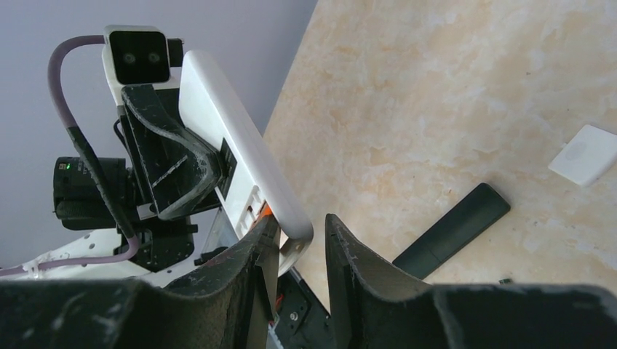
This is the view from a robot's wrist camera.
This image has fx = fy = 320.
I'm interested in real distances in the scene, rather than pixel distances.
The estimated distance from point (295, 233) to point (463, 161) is 29.5 cm.
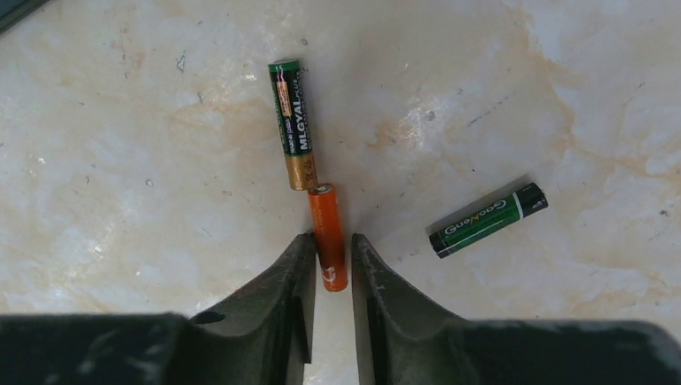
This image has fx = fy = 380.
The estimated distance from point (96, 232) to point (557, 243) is 18.2 cm.
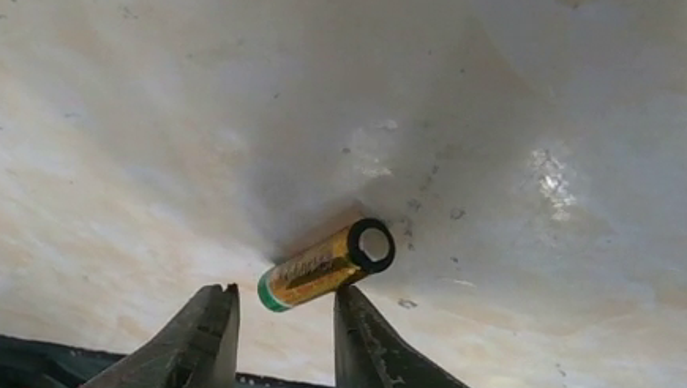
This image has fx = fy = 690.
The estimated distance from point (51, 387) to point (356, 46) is 35.5 cm.
